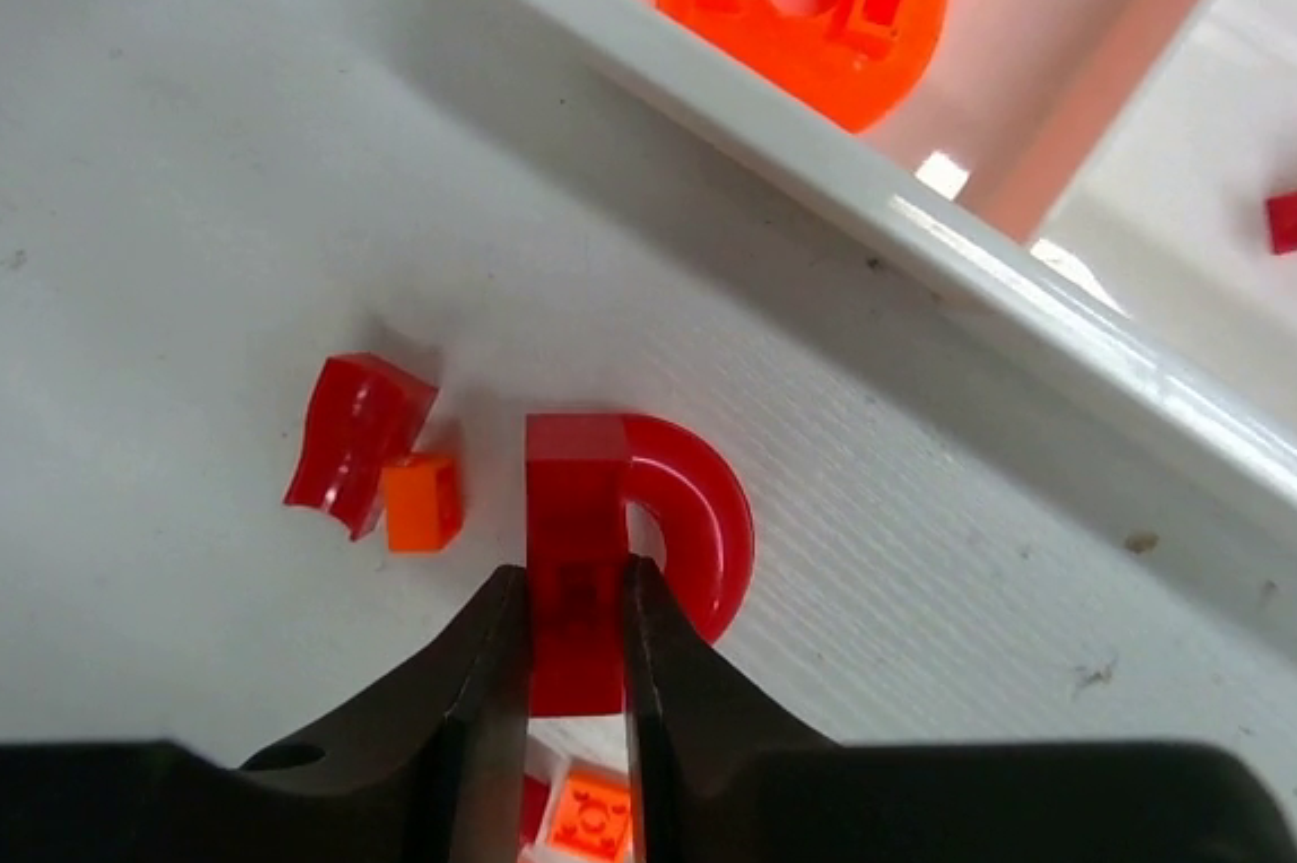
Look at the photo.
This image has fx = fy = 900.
the long white plastic tray @ <1126, 86> distance from lens: 118 millimeters.
the orange lego @ <421, 482> physical width: 14 millimeters.
depth of the orange lego @ <421, 482>: 157 millimeters.
